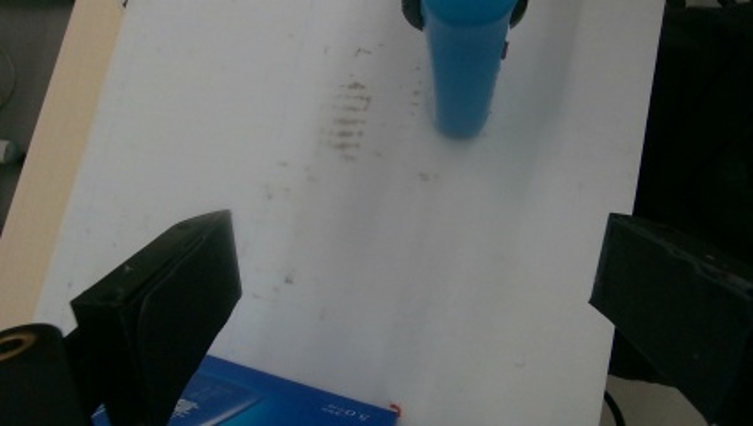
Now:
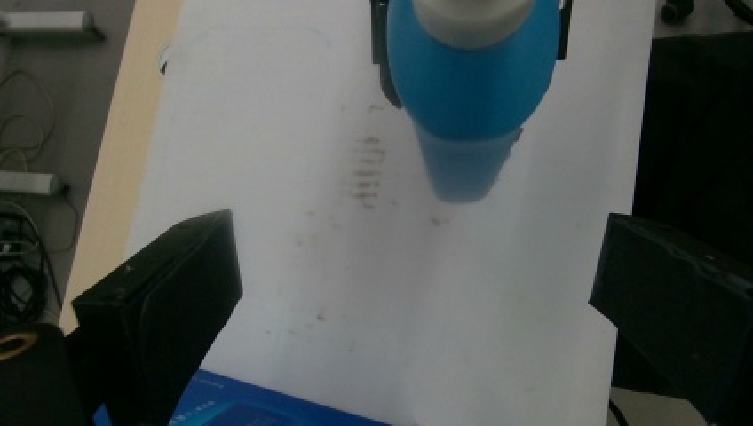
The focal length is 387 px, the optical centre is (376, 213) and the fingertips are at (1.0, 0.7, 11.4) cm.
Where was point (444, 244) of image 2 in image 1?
[432, 201]
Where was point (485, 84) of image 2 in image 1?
out of view
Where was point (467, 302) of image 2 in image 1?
[455, 266]
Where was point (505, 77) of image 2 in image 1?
out of view
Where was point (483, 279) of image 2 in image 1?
[474, 241]
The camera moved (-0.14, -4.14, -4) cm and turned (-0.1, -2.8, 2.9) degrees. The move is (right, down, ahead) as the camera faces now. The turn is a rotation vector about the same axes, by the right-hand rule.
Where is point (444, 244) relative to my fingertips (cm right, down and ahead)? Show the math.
Match in image 1: (432, 201)
Lens distortion: small
Without the rotation = (432, 201) rotated by (0.1, 2.8, -2.9) degrees = (451, 197)
Parallax in y = 197 - 244 = -47 px
Pixels from centre = 197 - 213 = -16 px
Depth = (focal length * move down - pixels from centre * move ahead) / parallax = (387 * (-4.14) - (-16) * (-4)) / (-47) = (-1602.18 - 64) / (-47) = -1666.18 / (-47) = 35.5 cm
Right of the camera = (x - centre x) * depth / focal length = (444 - 376) * 35.5 / 387 = 6.2 cm
Down from the camera = (y - centre y) * depth / focal length = (244 - 213) * 35.5 / 387 = 2.8 cm
From the fingertips = (right, down, depth) - fingertips = (6.2, 2.8, 35.5) - (1.0, 0.7, 11.4) = (5.2, 2.1, 24.1) cm
Between the fingers? no
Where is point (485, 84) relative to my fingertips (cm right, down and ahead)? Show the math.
Match in image 1: out of view, so can't triangulate
Depth by eye ~ 10.9 cm
Right of the camera = (x - centre x) * depth / focal length = (485 - 376) * 10.9 / 387 = 3.1 cm
Down from the camera = (y - centre y) * depth / focal length = (84 - 213) * 10.9 / 387 = -3.6 cm
From the fingertips = (right, down, depth) - fingertips = (3.1, -3.6, 10.9) - (1.0, 0.7, 11.4) = (2.1, -4.3, -0.5) cm
Between the fingers? no
